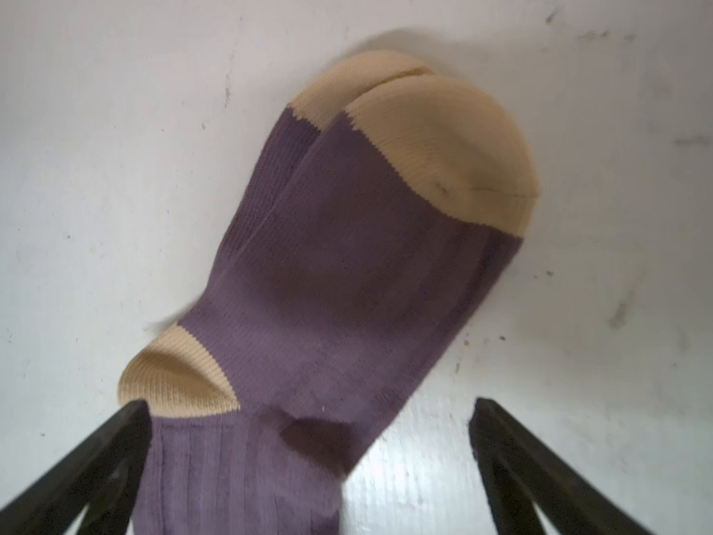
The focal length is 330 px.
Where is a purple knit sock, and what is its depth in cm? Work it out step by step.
Location: (313, 336)
Endpoints: (227, 260), (419, 383)
Apparent span = sqrt((419 - 227)^2 + (383 - 260)^2) = 228 px
True span: about 8.9 cm
Distance = focal length * true span / apparent span = 330 * 8.9 / 228 = 12.9 cm
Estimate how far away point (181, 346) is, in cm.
15.4
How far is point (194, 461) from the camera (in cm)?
15.0
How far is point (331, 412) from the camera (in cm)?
13.4
